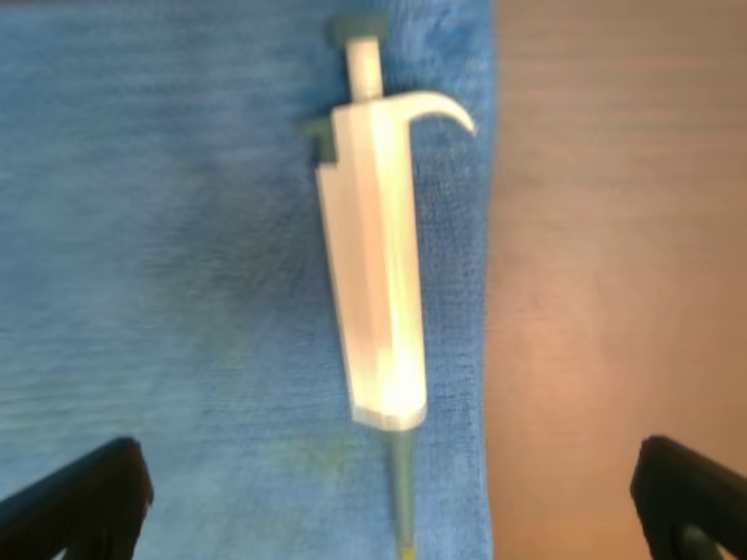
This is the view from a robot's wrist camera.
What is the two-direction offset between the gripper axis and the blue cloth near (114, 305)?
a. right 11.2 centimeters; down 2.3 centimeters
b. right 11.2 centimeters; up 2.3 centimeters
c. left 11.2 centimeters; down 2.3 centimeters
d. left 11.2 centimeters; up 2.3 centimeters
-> c. left 11.2 centimeters; down 2.3 centimeters
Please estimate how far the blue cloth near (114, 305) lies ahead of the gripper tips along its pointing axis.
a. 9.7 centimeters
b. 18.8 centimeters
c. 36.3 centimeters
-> a. 9.7 centimeters
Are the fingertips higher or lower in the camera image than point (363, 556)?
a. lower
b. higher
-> b. higher
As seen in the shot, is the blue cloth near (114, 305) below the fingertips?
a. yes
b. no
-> b. no
